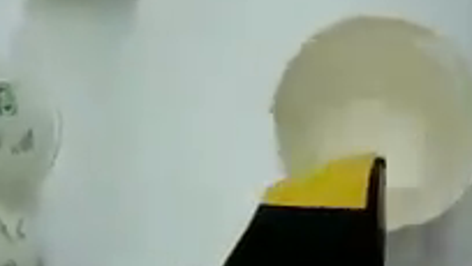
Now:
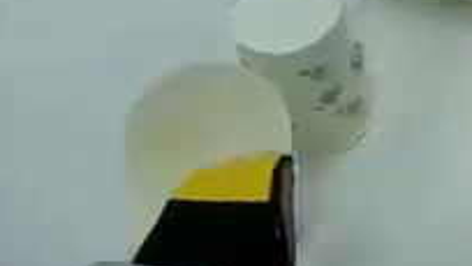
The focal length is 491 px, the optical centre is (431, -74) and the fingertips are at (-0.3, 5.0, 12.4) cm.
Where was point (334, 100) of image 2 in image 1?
[1, 148]
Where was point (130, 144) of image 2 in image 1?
out of view
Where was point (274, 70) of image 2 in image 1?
out of view
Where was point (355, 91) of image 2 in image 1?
[19, 129]
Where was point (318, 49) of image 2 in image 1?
out of view
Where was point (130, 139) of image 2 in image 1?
out of view
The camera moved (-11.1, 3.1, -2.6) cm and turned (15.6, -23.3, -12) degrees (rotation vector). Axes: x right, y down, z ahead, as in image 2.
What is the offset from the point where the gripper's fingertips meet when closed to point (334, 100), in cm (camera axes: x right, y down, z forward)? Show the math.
In image 1: (1, 148)
Lens distortion: too large to triangulate
Estimated depth ≈ 21.5 cm
Right of the camera ≈ -4.5 cm
Down from the camera ≈ 8.1 cm
From the fingertips = (right, down, depth) − fingertips = (-4.5, 8.1, 21.5) − (-0.3, 5.0, 12.4) = (-4.2, 3.1, 9.1) cm
If I closed now, would that point be between the fingertips? no
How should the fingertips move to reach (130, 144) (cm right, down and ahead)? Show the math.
In image 1: out of view, so can't triangulate
Estimated depth ≈ 15.3 cm
Right of the camera ≈ -11.9 cm
Down from the camera ≈ 8.6 cm
From the fingertips = (right, down, depth) − fingertips = (-11.9, 8.6, 15.3) − (-0.3, 5.0, 12.4) = (-11.6, 3.6, 2.9) cm
If I closed now, would that point be between the fingertips? no
